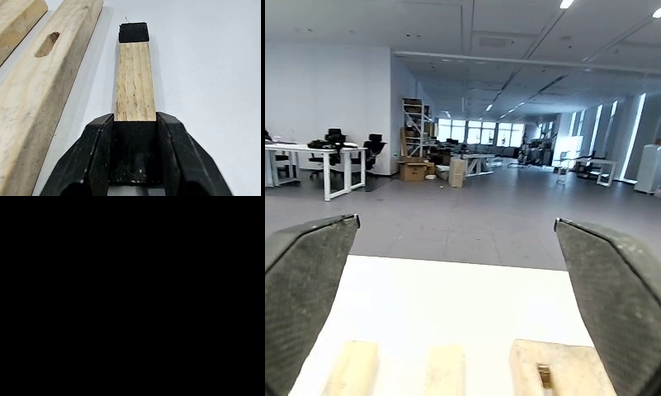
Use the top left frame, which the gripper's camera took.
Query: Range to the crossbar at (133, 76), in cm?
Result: Roughly 11.6cm
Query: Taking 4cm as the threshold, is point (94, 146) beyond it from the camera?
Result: Yes
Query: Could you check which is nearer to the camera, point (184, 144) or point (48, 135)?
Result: Point (184, 144)
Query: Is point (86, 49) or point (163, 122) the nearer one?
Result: Point (163, 122)
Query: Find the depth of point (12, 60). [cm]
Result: Roughly 16.7cm
